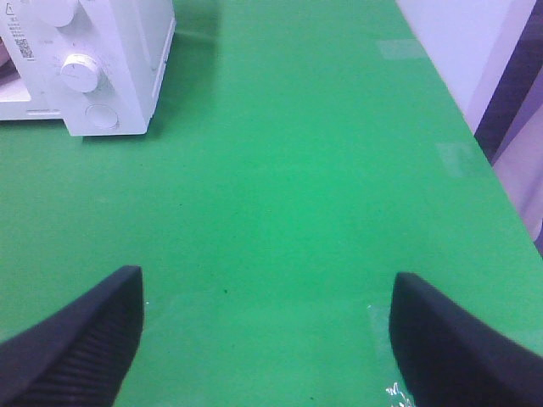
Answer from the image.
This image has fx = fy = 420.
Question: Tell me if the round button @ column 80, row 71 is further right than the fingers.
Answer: no

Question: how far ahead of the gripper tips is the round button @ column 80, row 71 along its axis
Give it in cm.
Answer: roughly 34.4 cm

